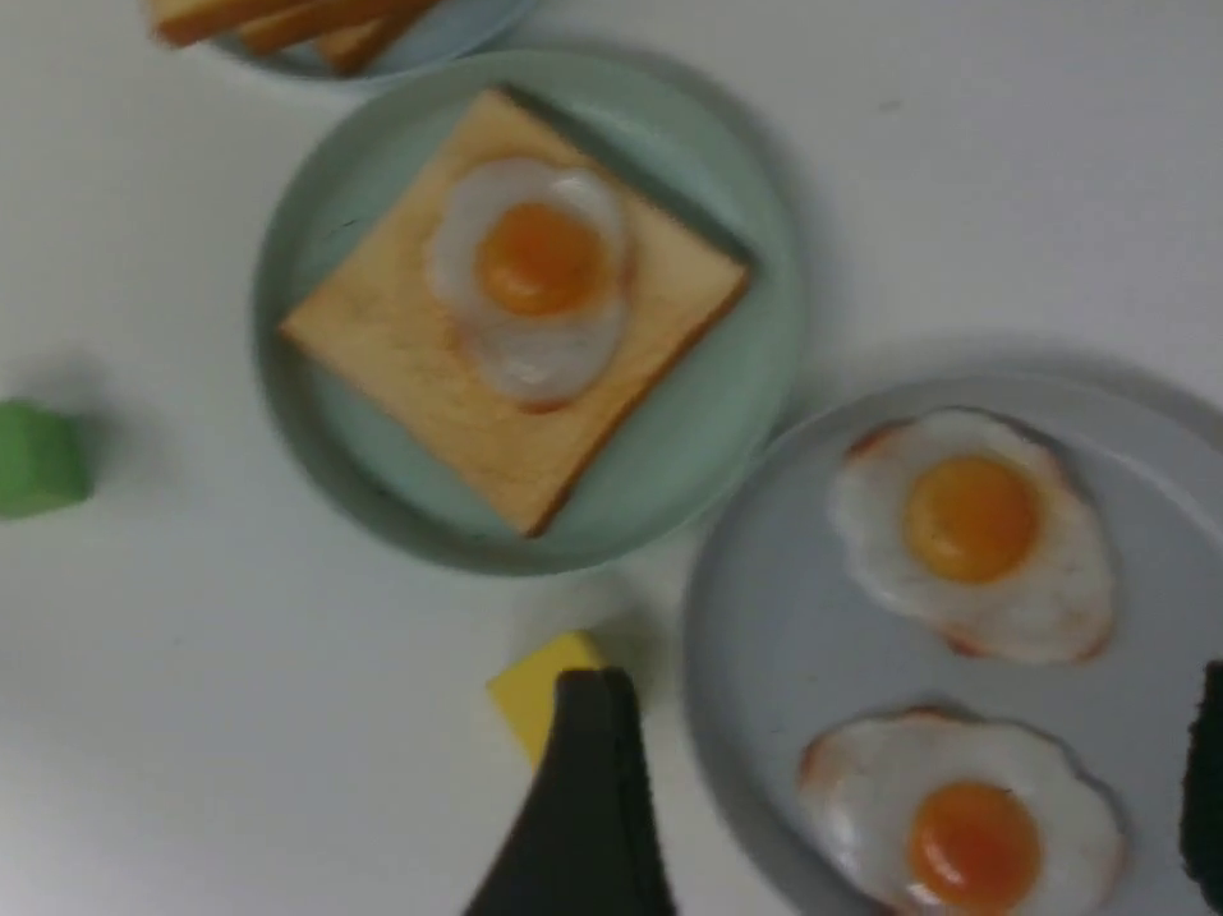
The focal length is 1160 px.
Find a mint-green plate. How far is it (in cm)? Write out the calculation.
Pixel: (670, 464)
Opposite edges: (280, 431), (776, 192)
Span in the image = sqrt((776 - 280)^2 + (431 - 192)^2) = 551 px
Physical span ≈ 18.6 cm
Distance from the camera = focal length * physical span / span in the image = 1160 * 18.6 / 551 = 39.2 cm
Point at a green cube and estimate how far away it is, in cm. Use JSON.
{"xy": [12, 458], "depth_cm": 40.6}
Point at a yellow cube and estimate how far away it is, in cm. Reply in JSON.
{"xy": [523, 687], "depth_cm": 35.7}
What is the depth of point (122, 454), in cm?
43.6
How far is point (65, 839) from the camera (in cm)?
41.8
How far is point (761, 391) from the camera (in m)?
0.38
